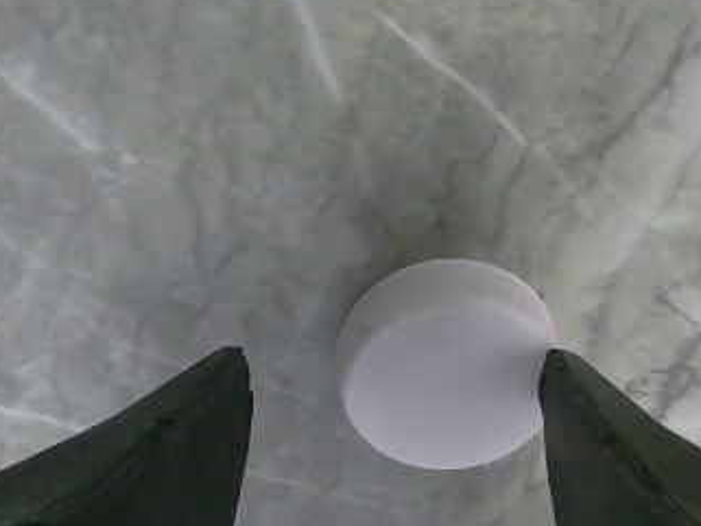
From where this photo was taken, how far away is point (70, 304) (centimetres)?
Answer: 15.7 centimeters
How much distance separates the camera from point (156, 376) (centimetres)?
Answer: 16.5 centimeters
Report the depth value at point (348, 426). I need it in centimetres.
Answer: 17.0 centimeters
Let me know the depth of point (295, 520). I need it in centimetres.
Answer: 18.4 centimeters
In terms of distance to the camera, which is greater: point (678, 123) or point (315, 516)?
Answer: Point (315, 516)
